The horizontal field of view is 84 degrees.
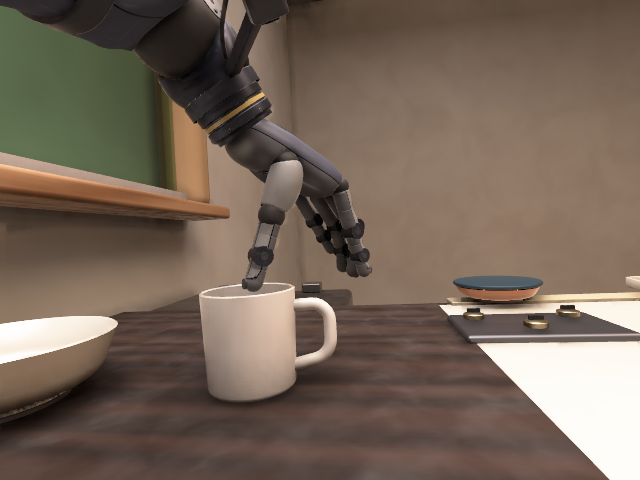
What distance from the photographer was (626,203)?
2.86m

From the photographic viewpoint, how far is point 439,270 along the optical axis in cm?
306.4

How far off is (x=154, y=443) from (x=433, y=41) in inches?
138.56

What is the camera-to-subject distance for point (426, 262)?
3.08m

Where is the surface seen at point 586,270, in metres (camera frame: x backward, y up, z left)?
(-2.905, -0.249, -2.173)

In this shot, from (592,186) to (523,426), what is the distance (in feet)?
11.22

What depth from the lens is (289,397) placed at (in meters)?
0.29

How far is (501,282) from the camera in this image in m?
0.59

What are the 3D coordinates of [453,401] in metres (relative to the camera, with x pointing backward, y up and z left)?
(-0.270, -0.123, -0.101)

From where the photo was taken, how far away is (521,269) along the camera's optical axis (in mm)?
2973

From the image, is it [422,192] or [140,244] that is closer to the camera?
[140,244]

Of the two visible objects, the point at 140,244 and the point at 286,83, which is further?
the point at 286,83

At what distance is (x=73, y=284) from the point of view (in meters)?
0.77

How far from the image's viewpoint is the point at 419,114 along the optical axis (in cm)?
306.7

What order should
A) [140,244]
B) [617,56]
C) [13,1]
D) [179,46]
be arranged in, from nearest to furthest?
1. [13,1]
2. [179,46]
3. [140,244]
4. [617,56]

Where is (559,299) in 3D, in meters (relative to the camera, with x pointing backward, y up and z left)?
(-0.584, -0.098, -0.393)

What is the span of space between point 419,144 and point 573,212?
1.36 m

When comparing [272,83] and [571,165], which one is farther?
[571,165]

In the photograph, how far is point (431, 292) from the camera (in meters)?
3.08

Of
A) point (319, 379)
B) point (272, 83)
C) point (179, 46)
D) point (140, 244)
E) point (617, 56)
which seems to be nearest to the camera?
point (179, 46)

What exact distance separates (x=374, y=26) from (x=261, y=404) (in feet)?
11.47

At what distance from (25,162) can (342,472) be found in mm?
647

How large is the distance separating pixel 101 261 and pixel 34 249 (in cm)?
17.4
